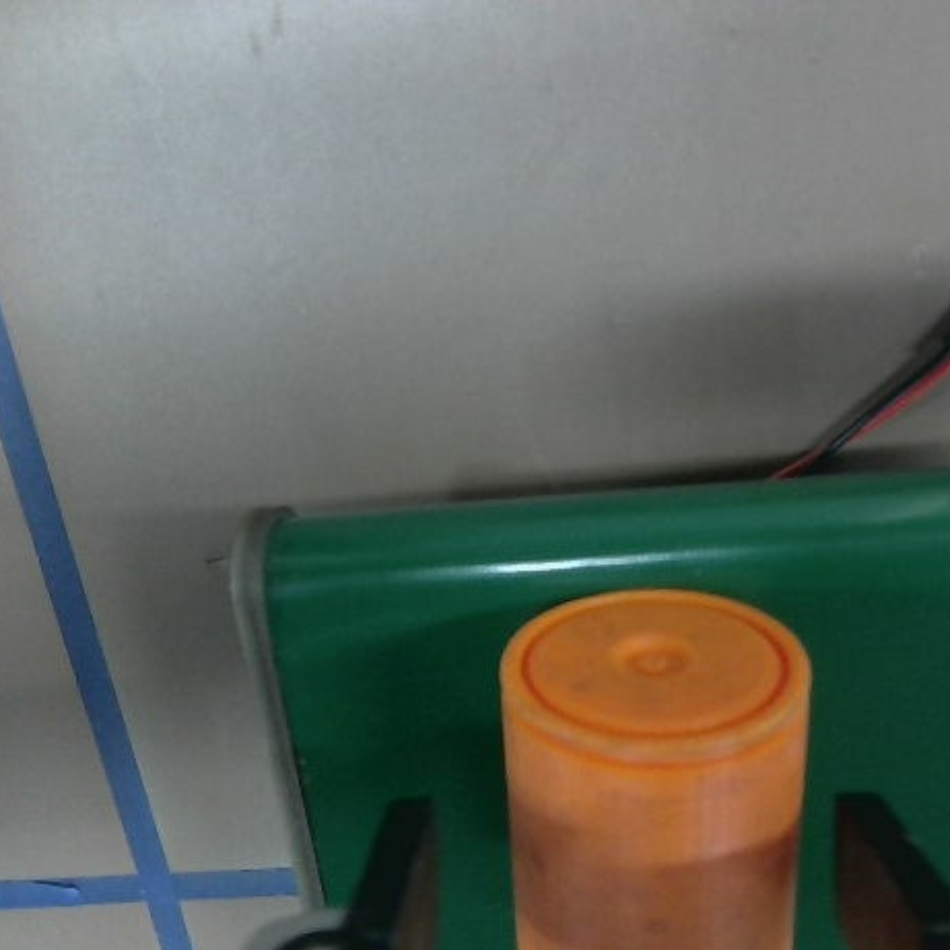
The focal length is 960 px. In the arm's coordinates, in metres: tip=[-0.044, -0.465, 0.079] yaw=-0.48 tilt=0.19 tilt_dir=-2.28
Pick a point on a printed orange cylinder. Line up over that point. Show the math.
Printed orange cylinder: at (654, 701)
Going straight down, the gripper lands at: (630, 840)
Gap right in the image ≈ 0.002 m
Gap up in the image ≈ 0.035 m
Image right, in the arm's axes = (cos(yaw), sin(yaw)) = (cos(-0.48), sin(-0.48)) = (0.887, -0.462)
Image up, in the arm's axes = (-sin(yaw), cos(yaw)) = (0.462, 0.887)
Move = gap right · image right + gap up · image up = 0.002 · (0.887, -0.462) + 0.035 · (0.462, 0.887) = (0.018, 0.030) m
New position = tip + move = (-0.044, -0.465) + (0.018, 0.030) = (-0.026, -0.435) m
Length of the move = √(0.018² + 0.030²) = 0.035 m
Lined up before the move (within 0.02 m)? 0.035 ≥ 0.02, so no
